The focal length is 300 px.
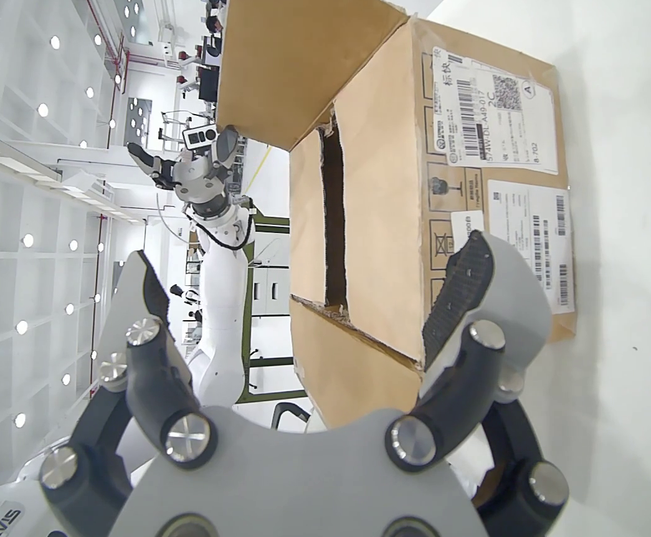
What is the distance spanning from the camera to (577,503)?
0.813 feet

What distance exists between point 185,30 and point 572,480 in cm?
699.2

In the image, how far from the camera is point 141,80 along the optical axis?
533.1 centimetres

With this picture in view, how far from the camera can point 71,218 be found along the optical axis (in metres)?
5.537

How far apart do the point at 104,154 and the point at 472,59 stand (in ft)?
19.901

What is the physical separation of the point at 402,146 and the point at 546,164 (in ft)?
0.425

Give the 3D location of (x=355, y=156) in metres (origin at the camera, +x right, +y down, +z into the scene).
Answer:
(0.026, -0.098, 0.252)

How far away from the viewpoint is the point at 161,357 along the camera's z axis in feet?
0.244

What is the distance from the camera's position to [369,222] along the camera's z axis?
0.239 m

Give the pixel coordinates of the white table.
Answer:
[640,228]

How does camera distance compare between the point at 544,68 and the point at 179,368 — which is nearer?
the point at 179,368

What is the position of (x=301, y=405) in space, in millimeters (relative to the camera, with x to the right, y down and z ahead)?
(-92, 509, 1163)

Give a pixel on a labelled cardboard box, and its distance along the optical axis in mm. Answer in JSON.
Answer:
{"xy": [373, 199], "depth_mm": 232}

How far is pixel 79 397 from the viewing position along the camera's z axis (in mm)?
5866

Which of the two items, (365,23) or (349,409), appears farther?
(349,409)

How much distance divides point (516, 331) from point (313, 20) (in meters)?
0.236

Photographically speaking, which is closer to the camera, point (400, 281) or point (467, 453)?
point (400, 281)

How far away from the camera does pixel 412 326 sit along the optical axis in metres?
0.198

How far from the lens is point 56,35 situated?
3.903 metres
